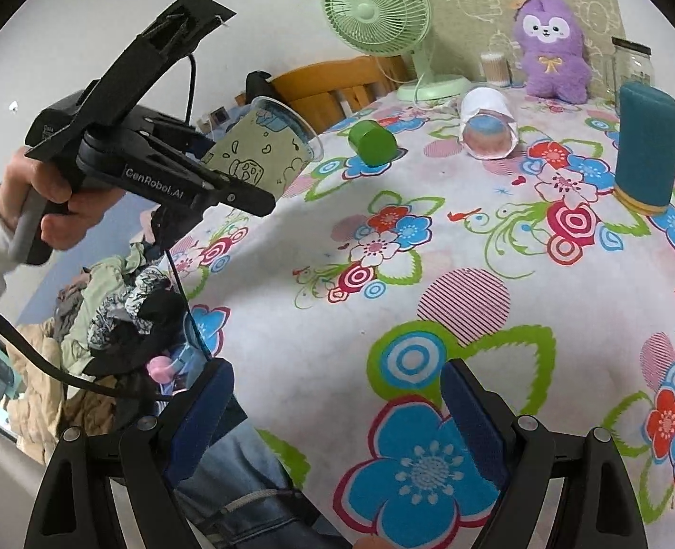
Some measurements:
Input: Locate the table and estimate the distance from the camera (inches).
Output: [434, 253], 8 inches
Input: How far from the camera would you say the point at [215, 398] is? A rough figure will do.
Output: Estimated at 4 inches.
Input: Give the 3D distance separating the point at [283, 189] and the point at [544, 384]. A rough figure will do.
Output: Best guess: 8 inches.
